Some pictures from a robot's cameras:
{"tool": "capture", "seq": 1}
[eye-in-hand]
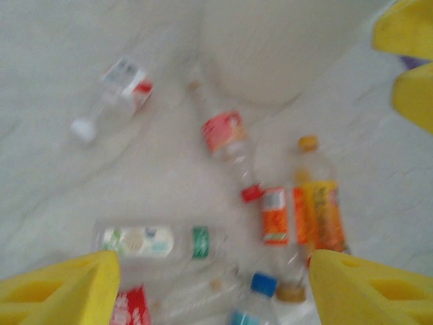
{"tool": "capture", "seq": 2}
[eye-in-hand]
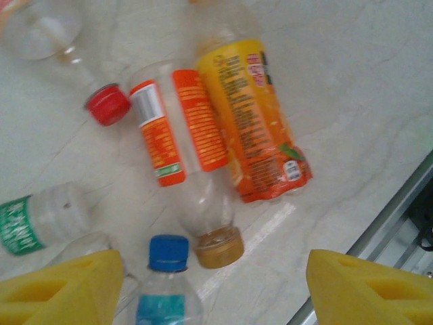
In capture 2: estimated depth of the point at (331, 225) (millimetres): 270
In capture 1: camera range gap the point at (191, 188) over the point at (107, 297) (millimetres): 310
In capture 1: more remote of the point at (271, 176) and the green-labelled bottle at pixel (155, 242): point at (271, 176)
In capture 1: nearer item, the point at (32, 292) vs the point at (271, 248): point at (32, 292)
